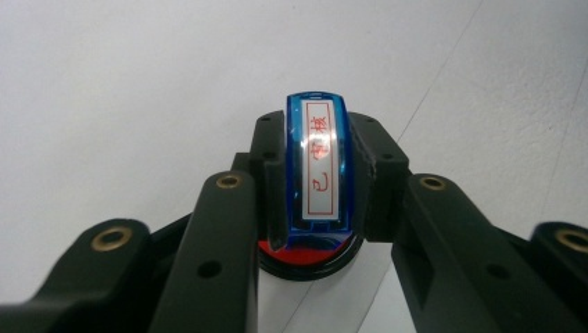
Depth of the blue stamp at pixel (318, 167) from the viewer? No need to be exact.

10 cm

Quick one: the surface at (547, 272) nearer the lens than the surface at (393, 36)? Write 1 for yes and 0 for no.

1

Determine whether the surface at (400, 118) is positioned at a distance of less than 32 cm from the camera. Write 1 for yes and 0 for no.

1

